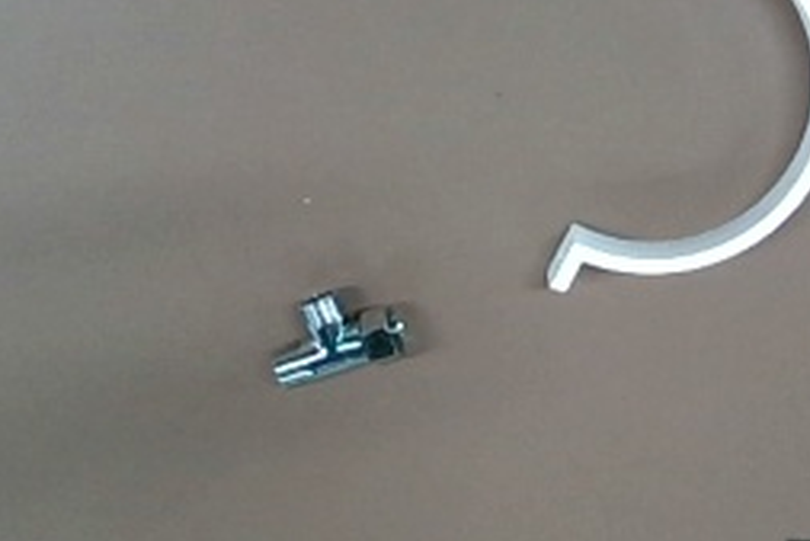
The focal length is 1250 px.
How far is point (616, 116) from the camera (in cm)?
55.2
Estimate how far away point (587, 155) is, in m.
0.555
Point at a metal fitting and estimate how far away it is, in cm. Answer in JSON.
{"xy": [340, 340], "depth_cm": 55.5}
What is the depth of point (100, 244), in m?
0.568
